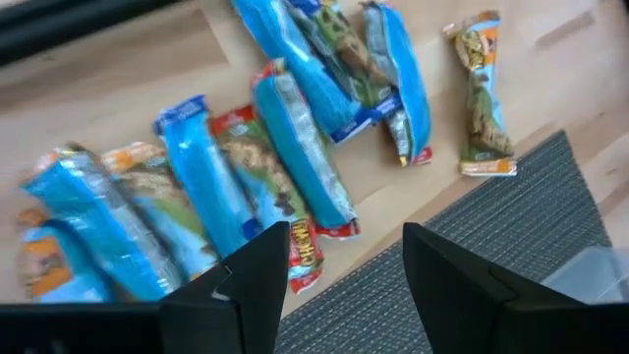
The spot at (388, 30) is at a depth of 23.1 centimeters.
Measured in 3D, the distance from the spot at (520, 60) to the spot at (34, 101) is 37.6 centimeters.
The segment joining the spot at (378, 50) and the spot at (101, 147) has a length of 20.0 centimeters.
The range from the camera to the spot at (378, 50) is 23.4 centimeters.
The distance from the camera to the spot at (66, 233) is 18.0 centimeters.
